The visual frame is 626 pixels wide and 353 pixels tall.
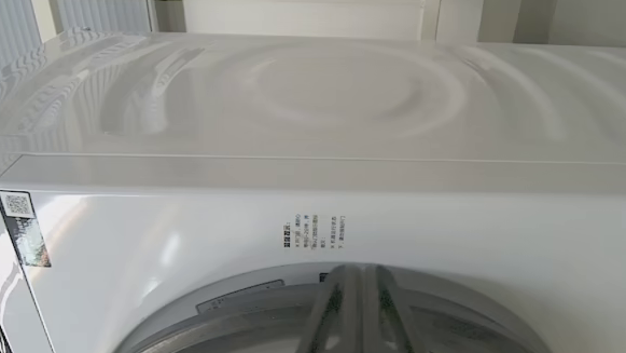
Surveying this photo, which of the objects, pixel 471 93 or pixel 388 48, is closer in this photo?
pixel 471 93

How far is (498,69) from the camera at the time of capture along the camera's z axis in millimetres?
577

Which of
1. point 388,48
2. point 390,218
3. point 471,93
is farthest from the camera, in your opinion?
point 388,48

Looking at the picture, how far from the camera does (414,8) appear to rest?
41.81 inches

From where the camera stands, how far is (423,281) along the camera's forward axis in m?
0.372

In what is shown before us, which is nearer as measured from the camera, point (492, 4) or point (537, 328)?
point (537, 328)

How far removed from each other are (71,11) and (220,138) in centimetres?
82.5

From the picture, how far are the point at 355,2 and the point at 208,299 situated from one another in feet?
2.615

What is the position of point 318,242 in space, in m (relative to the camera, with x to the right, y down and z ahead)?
(0.005, 0.047, 0.375)

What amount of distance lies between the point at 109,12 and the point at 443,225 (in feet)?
3.099

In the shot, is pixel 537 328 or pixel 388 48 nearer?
pixel 537 328

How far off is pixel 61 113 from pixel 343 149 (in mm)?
255

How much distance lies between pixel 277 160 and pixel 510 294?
0.206m

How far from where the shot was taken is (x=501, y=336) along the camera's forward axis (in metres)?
0.358

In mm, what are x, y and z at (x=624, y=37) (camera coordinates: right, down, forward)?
(444, -199, 719)

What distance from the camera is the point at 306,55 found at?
0.610m

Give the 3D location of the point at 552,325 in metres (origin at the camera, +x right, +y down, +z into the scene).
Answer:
(0.195, 0.121, 0.409)

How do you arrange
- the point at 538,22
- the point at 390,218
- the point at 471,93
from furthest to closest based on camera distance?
the point at 538,22
the point at 471,93
the point at 390,218

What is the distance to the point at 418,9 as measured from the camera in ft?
3.487

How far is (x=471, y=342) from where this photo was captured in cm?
36.1

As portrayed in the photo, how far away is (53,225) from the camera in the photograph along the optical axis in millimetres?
383

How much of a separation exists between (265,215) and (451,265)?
0.142 m

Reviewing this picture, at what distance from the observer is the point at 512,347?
0.362 m
